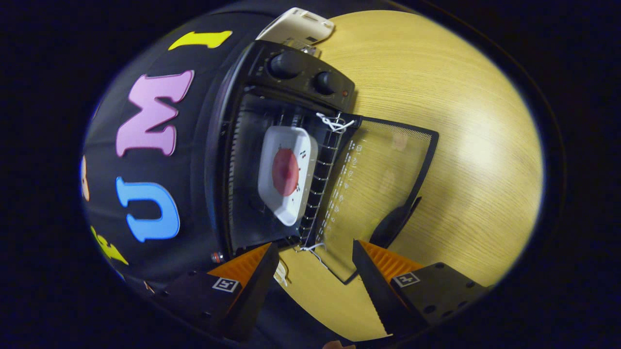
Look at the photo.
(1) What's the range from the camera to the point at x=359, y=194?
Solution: 22.3 cm
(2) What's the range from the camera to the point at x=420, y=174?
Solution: 16.3 cm
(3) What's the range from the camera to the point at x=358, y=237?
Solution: 21.7 cm
